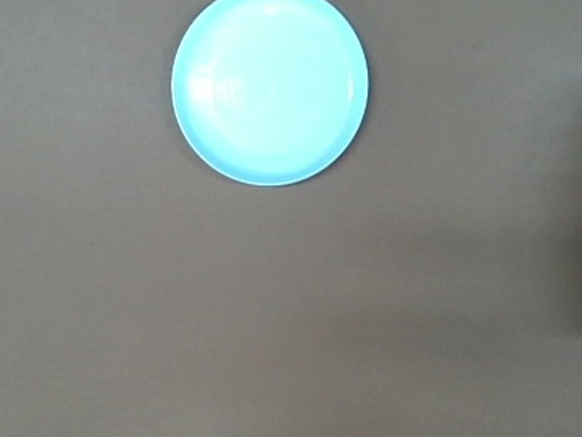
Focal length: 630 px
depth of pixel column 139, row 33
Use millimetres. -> 609 mm
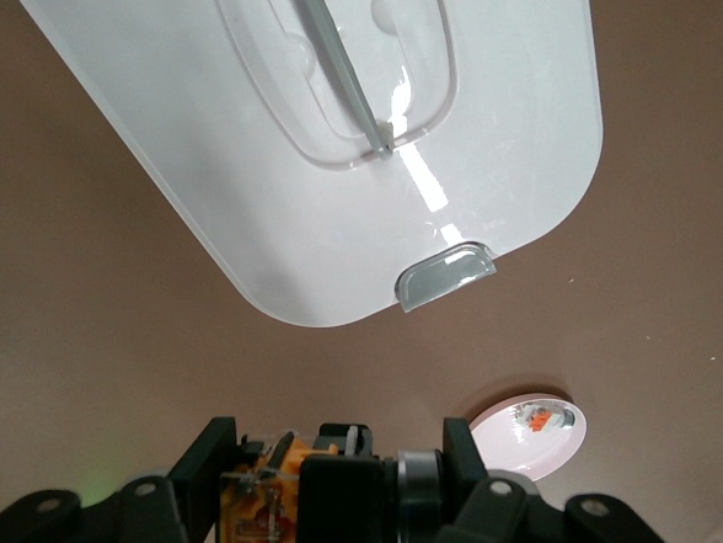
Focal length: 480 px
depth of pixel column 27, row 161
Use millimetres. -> 374 mm
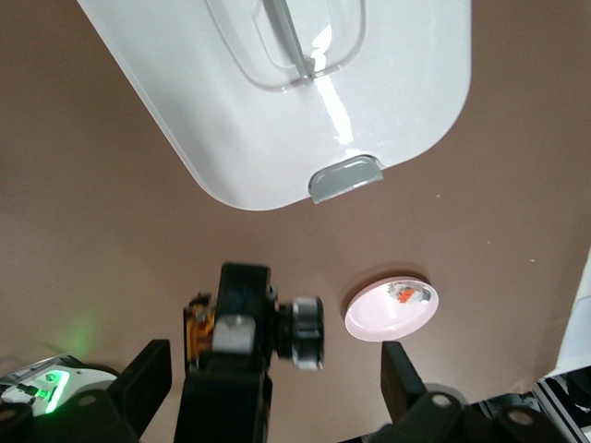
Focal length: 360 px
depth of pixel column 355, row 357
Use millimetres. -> 793 mm
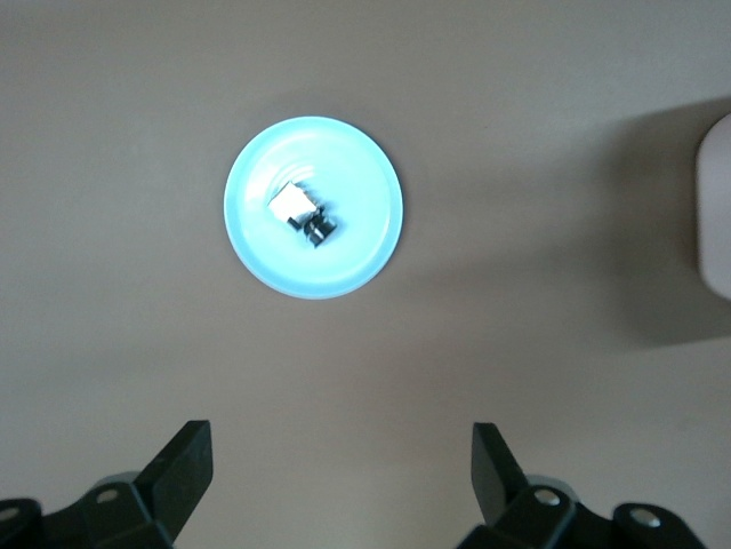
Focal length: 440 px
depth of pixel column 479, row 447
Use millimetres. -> 139 mm
